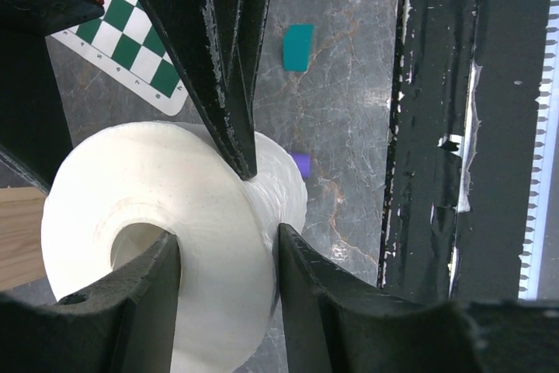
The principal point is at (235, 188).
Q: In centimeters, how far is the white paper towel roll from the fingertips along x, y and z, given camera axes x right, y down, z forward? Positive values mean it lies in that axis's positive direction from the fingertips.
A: (-3.2, -2.1, -2.0)
